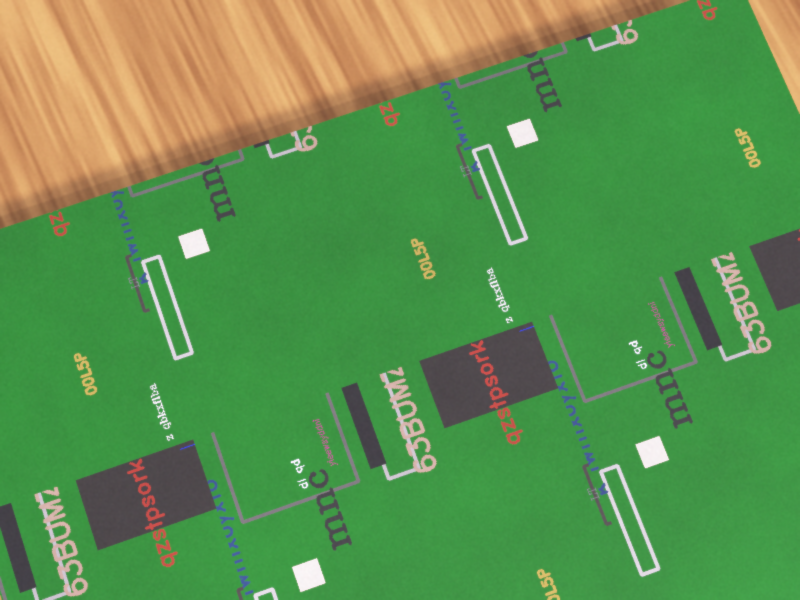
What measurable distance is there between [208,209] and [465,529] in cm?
10.7

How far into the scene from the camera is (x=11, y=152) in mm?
503

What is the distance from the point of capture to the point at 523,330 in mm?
475

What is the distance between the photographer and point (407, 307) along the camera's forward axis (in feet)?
1.565

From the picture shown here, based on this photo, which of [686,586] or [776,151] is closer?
[686,586]

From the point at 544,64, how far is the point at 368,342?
90mm

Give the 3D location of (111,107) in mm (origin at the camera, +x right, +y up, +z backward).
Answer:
(-79, 53, -507)

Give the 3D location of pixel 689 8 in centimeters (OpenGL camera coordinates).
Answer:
(7.8, 7.9, -50.2)

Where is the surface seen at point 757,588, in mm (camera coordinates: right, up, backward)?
(88, -71, -457)

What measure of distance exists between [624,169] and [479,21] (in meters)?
0.063

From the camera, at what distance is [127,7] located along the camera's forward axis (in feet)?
1.691

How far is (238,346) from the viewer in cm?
47.4

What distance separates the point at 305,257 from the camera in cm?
48.1

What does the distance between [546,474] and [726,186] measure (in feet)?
0.300

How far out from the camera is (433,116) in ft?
1.615

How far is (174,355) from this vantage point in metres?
0.473

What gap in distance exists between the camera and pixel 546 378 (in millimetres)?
472

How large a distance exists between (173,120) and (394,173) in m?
0.065

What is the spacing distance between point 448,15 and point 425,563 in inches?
6.12
